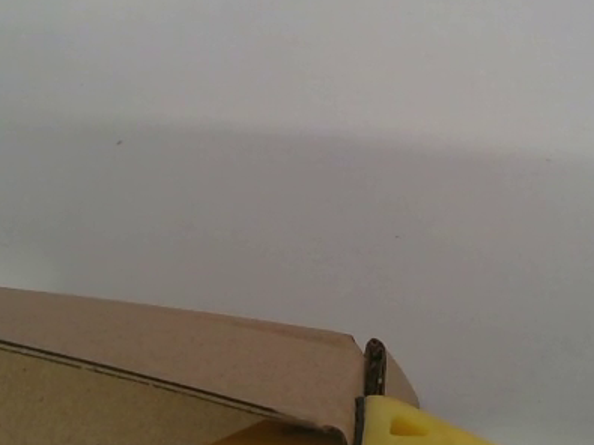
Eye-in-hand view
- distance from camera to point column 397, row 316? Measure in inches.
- 8.4 inches
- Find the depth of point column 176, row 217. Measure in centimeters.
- 25.1 centimeters
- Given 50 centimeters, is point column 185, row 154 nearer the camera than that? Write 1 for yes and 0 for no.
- 1
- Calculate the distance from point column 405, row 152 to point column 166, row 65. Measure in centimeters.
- 12.4 centimeters
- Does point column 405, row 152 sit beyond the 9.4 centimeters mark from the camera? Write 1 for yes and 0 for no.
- 1
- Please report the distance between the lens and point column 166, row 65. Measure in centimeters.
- 28.3 centimeters
